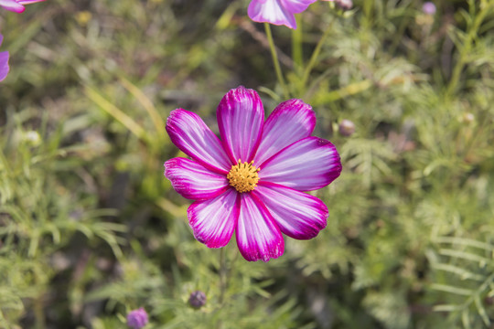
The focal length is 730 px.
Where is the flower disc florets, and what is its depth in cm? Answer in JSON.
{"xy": [243, 176], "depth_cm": 27.8}
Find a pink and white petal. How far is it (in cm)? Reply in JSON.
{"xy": [303, 165], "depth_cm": 28.0}
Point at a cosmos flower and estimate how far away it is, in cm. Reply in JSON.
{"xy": [252, 174], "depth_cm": 28.1}
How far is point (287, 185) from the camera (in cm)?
28.3
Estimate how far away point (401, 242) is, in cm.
41.9
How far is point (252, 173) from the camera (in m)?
0.281
